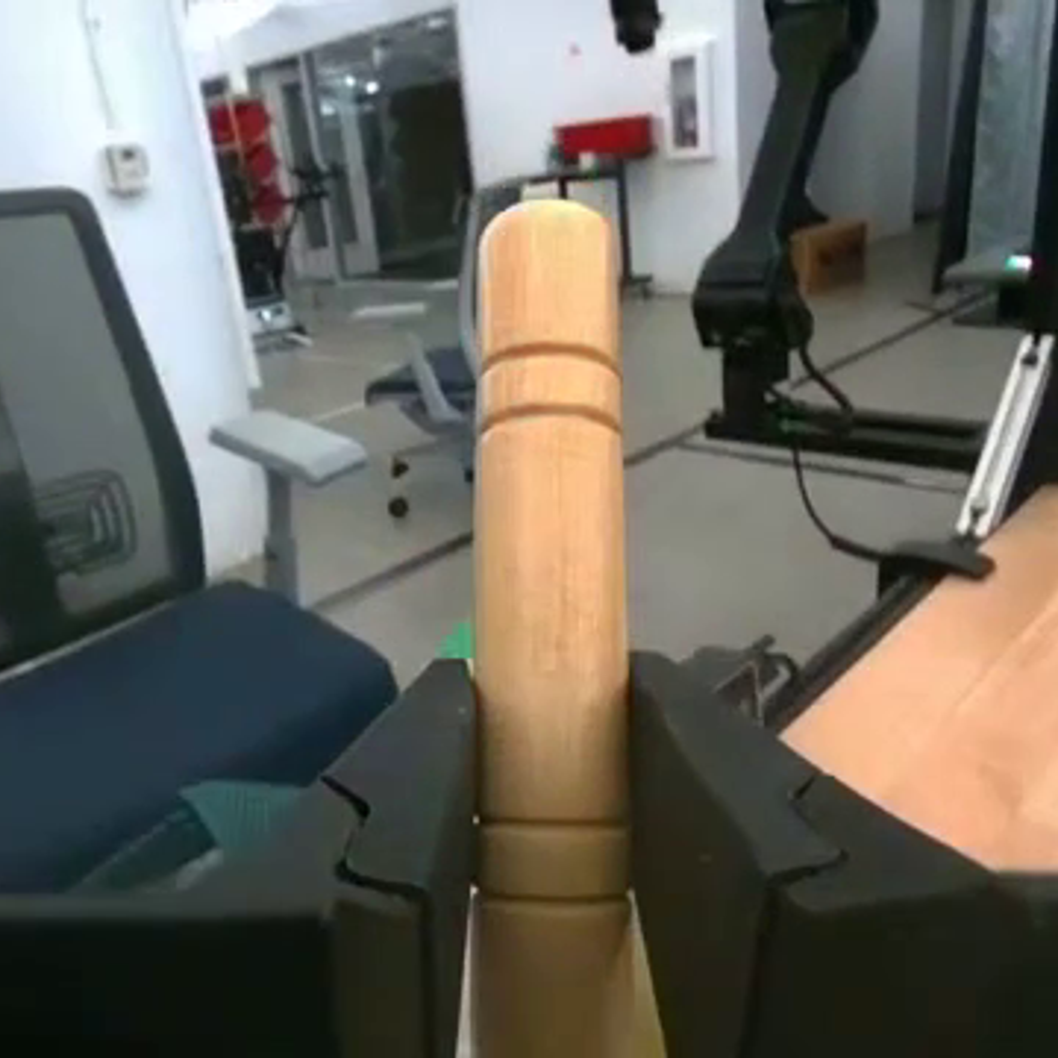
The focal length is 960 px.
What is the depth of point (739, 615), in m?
2.256
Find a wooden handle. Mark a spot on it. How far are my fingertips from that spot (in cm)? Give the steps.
Where the fingertips would meet: at (543, 699), depth ≈ 10.9 cm
Wooden handle: at (553, 974), depth ≈ 9.1 cm
Forward = object depth − fingertip depth = 9.1 − 10.9 = -1.8 cm
Right of the fingertips ≈ -0.1 cm
Down from the fingertips ≈ 2.3 cm
Straight-line distance = √(forward² + right² + down²) = √((-1.8)² + (-0.1)² + 2.3²) = 2.9 cm
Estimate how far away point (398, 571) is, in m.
2.727
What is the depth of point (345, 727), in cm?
111.6
